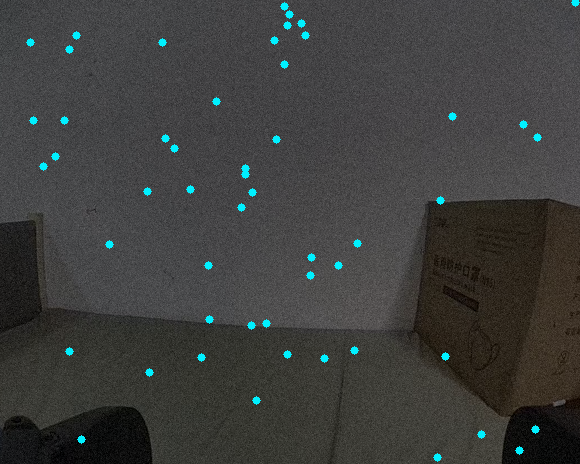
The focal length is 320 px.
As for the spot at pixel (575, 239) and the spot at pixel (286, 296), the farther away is the spot at pixel (286, 296).
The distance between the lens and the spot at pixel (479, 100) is 1.05 meters.
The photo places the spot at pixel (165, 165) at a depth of 1.07 meters.
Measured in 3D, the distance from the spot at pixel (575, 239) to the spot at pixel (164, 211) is 1.20 meters.
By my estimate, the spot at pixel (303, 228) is 1.09 meters from the camera.
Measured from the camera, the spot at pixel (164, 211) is 1.08 meters away.
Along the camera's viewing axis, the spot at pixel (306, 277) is 1.10 meters out.
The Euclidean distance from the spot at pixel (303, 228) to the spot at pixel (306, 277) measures 0.17 meters.
